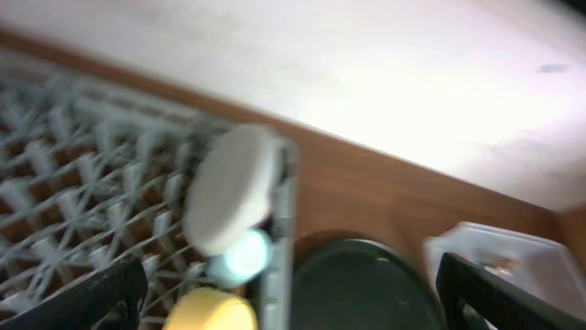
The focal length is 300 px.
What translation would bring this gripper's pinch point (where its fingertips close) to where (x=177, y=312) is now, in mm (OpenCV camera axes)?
(-121, 120, 215)

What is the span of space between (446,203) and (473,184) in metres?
0.161

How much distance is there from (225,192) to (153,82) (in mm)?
340

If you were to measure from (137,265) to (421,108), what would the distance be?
62.2 cm

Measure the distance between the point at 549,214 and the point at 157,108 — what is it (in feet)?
3.749

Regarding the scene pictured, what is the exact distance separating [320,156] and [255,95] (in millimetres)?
188

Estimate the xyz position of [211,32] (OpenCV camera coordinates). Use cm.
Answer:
(-13.6, -22.2, 49.4)

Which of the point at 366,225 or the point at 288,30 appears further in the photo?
the point at 366,225

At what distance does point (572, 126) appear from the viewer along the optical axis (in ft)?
2.070

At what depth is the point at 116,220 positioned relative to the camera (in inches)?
16.01

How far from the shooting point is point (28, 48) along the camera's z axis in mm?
497

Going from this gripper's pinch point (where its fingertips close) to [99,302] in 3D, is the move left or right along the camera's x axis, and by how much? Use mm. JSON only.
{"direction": "left", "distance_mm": 47}

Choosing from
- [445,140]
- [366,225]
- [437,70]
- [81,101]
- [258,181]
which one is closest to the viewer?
[258,181]

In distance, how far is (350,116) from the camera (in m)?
0.641

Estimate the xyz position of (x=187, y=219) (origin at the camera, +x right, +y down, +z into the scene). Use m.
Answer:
(-0.145, 0.073, 0.404)

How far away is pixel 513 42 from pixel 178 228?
60.9 cm

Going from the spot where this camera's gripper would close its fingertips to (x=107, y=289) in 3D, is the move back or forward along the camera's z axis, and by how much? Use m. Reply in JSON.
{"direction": "back", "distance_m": 0.019}

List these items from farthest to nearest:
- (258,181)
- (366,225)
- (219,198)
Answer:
1. (366,225)
2. (219,198)
3. (258,181)

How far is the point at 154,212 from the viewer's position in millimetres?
441

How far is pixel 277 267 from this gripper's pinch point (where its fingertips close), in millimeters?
312

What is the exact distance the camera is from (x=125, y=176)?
1.263 feet

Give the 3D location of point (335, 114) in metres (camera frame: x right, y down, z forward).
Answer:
(0.090, -0.110, 0.635)

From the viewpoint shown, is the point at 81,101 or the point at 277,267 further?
the point at 81,101

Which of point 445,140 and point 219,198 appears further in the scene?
point 445,140

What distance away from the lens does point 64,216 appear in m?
0.389

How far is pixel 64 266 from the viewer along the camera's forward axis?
0.363 meters

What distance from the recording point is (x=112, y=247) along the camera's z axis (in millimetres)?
392
